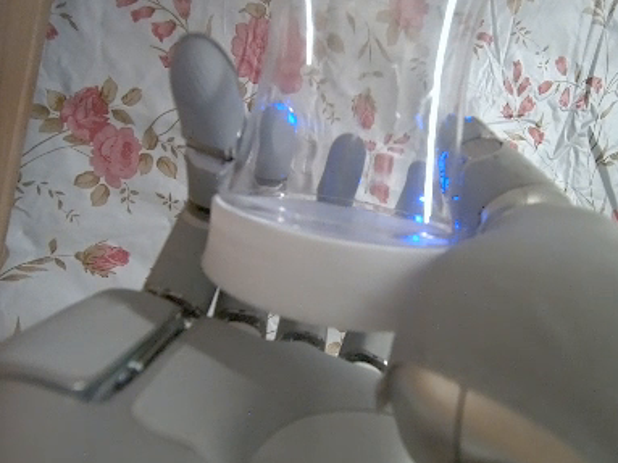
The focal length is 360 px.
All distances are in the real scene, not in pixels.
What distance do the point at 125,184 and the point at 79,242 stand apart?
0.247 feet

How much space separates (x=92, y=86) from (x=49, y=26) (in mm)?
64

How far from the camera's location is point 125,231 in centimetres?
42.3

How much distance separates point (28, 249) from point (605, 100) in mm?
720

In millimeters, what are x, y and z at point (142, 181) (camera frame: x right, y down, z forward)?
(-185, -50, 426)

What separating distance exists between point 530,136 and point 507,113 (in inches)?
1.67

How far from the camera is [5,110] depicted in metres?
0.347

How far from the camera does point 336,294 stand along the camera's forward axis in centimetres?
6.7

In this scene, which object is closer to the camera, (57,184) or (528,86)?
(57,184)

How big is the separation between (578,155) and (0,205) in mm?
664

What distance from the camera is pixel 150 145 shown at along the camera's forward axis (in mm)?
425

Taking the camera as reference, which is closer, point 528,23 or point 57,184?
point 57,184

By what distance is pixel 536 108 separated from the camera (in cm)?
45.5

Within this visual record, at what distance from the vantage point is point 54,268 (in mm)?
405

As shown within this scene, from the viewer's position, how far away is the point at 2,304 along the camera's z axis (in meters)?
0.385

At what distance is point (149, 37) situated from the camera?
42.1 cm

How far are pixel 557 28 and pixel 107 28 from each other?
536mm

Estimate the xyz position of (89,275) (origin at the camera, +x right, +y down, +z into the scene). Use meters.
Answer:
(-0.238, 0.046, 0.411)

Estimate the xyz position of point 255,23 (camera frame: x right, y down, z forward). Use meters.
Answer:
(-0.058, -0.218, 0.432)

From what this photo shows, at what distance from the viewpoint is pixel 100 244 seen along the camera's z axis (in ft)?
1.370
